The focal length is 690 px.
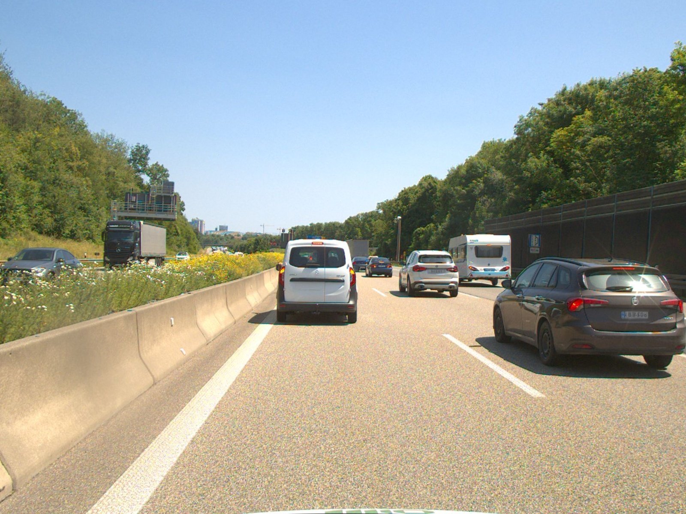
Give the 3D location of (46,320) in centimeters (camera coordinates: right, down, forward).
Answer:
(-306, 63, 716)

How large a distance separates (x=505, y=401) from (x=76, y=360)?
4267 millimetres

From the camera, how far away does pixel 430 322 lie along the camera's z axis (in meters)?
15.8

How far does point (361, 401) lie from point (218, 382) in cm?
197

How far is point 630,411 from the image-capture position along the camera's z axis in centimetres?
689

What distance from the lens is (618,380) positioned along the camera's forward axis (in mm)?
8699

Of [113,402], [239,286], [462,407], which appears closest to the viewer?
[113,402]

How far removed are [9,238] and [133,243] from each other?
18612 mm

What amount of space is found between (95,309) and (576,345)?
19.2ft

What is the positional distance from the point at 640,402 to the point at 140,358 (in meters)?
5.42

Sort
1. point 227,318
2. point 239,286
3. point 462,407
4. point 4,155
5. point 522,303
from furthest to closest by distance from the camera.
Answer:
1. point 4,155
2. point 239,286
3. point 227,318
4. point 522,303
5. point 462,407

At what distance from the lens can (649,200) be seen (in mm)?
33168

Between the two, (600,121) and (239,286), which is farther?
(600,121)

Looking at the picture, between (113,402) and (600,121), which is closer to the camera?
(113,402)

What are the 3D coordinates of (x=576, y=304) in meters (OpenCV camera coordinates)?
(3.07, 0.60, 9.08)

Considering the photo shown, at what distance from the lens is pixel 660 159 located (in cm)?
4045

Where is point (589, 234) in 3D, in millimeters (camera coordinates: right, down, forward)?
(14303, -1247, 40126)

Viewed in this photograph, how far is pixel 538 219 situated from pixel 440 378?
43208 mm

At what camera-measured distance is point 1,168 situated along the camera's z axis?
73.5 meters

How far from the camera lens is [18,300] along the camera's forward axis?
19.7 feet

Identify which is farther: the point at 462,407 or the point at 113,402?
the point at 462,407

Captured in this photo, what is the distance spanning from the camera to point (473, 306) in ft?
67.4

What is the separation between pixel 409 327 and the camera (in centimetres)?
1472
